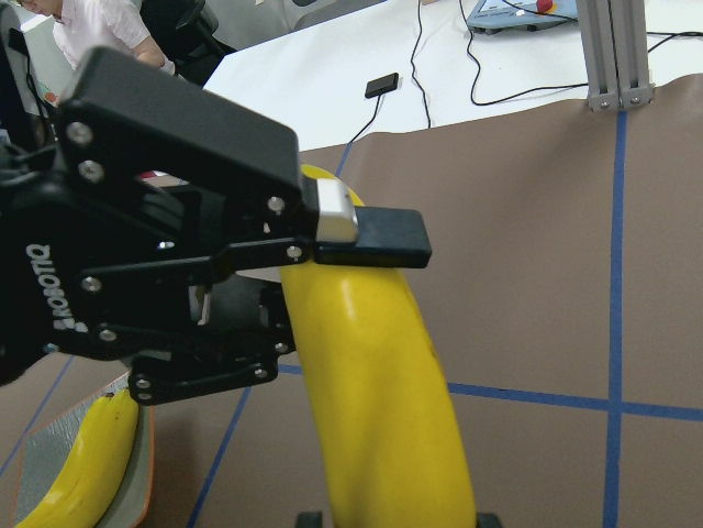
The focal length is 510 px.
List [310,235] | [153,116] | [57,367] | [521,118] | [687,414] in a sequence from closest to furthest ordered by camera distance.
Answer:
[153,116] < [310,235] < [687,414] < [521,118] < [57,367]

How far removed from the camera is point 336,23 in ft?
4.668

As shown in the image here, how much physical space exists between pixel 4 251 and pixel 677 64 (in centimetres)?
88.3

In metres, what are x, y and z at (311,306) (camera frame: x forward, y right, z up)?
(0.176, -0.014, -0.015)

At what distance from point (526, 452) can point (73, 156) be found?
0.412 meters

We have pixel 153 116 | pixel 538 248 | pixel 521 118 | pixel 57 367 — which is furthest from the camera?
pixel 57 367

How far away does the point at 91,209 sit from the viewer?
169 millimetres

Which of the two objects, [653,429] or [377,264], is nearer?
[377,264]

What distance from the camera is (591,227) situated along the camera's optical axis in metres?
0.533

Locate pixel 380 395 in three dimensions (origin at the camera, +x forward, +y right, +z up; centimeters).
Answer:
(15.6, 0.9, -4.1)

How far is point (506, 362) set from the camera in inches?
19.24

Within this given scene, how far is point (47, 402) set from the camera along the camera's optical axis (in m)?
0.804

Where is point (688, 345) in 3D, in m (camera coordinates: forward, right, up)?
(0.423, 0.282, -0.070)

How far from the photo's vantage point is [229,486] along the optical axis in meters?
0.553

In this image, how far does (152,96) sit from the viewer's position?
163 mm

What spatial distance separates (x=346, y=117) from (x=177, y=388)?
94.8 centimetres

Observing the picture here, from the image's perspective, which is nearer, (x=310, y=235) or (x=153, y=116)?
(x=153, y=116)

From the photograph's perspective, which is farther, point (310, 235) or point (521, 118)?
point (521, 118)

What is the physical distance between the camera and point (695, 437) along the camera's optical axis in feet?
1.257

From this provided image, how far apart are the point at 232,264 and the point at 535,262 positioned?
16.75 inches

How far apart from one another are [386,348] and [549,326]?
14.77 inches

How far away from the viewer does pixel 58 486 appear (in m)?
0.560

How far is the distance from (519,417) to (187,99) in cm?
39.9
